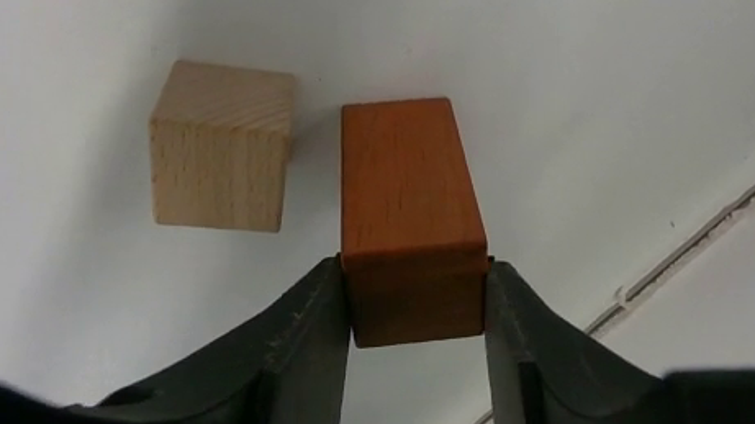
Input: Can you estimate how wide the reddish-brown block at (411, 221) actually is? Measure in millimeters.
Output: I'd say 29 millimeters.
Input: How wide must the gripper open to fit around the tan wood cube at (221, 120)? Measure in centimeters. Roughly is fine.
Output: My estimate is 3 centimeters.
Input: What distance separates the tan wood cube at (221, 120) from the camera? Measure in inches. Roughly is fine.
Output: It's 5 inches away.
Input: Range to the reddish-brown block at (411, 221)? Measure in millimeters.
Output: About 134 millimeters from the camera.
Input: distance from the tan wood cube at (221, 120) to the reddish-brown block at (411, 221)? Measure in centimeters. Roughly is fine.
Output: Best guess: 5 centimeters.
